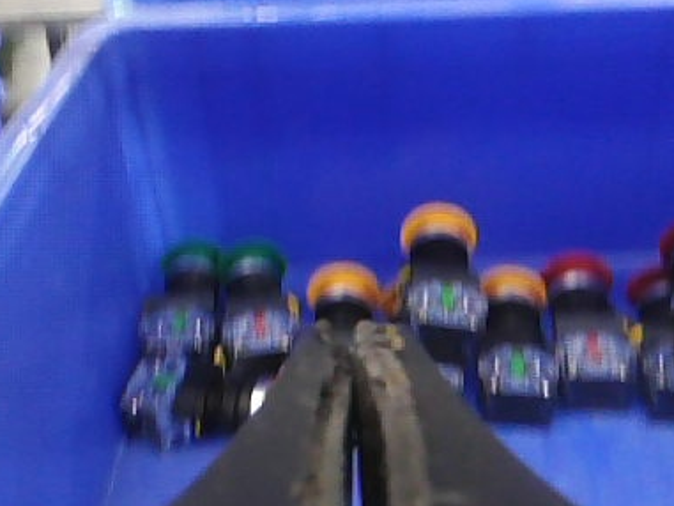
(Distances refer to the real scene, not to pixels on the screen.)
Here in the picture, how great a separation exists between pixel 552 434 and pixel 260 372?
0.138 meters

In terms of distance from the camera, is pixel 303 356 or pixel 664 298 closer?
pixel 303 356

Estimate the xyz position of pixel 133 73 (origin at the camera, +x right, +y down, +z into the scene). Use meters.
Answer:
(-0.099, -0.088, 0.420)

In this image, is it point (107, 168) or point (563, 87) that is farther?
point (563, 87)

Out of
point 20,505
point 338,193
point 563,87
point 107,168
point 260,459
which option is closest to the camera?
point 260,459

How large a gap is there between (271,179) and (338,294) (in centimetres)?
7.4

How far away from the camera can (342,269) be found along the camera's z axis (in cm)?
44.8

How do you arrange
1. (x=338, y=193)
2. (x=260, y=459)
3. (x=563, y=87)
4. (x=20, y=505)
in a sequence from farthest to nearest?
1. (x=338, y=193)
2. (x=563, y=87)
3. (x=20, y=505)
4. (x=260, y=459)

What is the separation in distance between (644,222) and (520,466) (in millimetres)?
430

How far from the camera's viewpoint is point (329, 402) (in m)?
0.101

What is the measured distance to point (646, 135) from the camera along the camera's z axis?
0.449 m

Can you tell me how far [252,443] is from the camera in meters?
0.090

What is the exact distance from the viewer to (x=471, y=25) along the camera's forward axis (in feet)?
1.346

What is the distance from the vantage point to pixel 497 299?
17.06 inches

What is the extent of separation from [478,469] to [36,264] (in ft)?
0.874

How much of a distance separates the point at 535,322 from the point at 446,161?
96 mm

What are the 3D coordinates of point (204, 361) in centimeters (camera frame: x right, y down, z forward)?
(-6.2, 5.0, 40.9)

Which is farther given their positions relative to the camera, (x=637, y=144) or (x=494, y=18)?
(x=637, y=144)

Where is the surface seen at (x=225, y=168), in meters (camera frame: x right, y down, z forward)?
(-0.059, -0.045, 0.458)

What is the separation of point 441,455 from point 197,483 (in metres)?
0.023

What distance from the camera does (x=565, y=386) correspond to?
0.405 metres

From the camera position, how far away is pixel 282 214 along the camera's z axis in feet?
1.563

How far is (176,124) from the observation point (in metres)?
0.441
